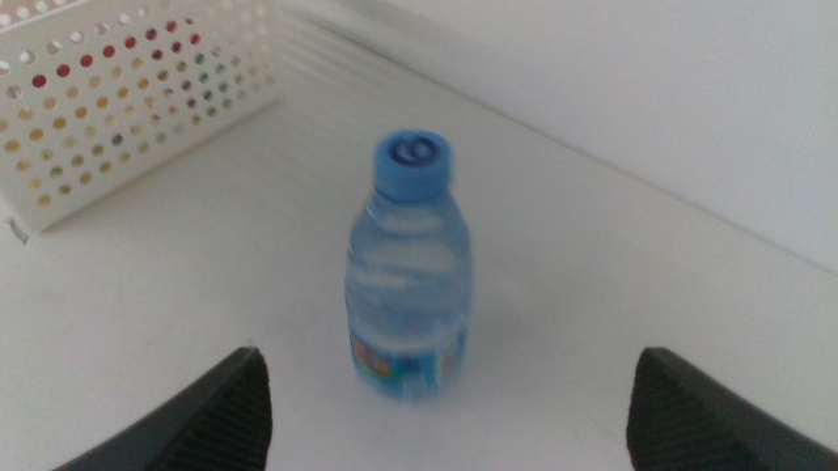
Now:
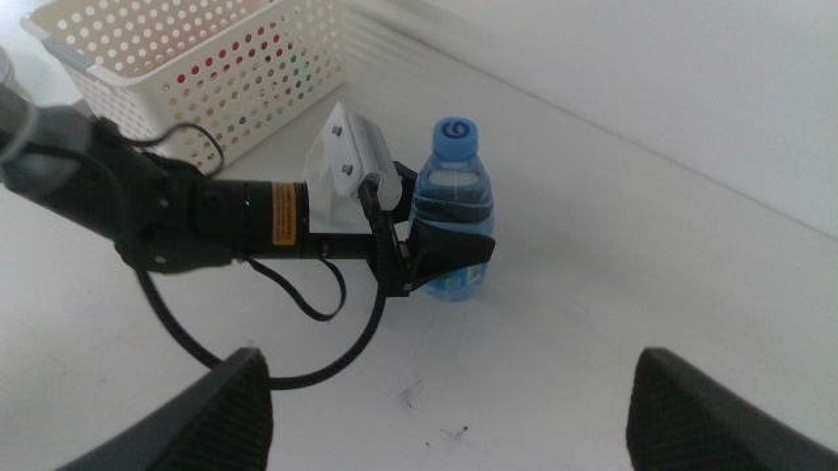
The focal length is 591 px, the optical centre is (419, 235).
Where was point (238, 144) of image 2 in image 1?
[111, 174]
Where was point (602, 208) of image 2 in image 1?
[626, 282]
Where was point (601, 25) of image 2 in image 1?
[624, 31]
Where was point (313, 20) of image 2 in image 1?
[232, 8]
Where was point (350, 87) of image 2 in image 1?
[286, 106]
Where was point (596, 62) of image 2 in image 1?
[613, 82]
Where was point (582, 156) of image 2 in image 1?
[592, 207]
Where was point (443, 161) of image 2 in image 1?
[391, 203]
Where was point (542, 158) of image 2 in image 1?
[539, 209]
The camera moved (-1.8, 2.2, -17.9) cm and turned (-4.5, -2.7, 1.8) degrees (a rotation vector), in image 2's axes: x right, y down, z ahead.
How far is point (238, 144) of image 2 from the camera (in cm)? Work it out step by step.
Same point in image 1: (111, 174)
Lens distortion: small
Corrected for the turn = (111, 174) rotated by (4.5, 2.7, -1.8) degrees = (140, 138)
Parallax in x = 140 - 238 = -98 px
Pixels from centre = 140 - 419 = -279 px
Depth = (focal length * move right - pixels from centre * move ahead) / parallax = (591 * (-1.8) - (-279) * (-17.9)) / (-98) = (-1063.8 - 4994.1) / (-98) = -6057.9 / (-98) = 61.8 cm
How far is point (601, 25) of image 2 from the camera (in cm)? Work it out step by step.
Same point in image 1: (624, 31)
Lens distortion: small
Corrected for the turn = (624, 31) rotated by (4.5, 2.7, -1.8) degrees = (655, -34)
Parallax in y = -34 - 25 = -59 px
Pixels from centre = -34 - 235 = -269 px
Depth = (focal length * move down - pixels from centre * move ahead) / parallax = (591 * 2.2 - (-269) * (-17.9)) / (-59) = (1300.2 - 4815.1) / (-59) = -3514.9 / (-59) = 59.6 cm
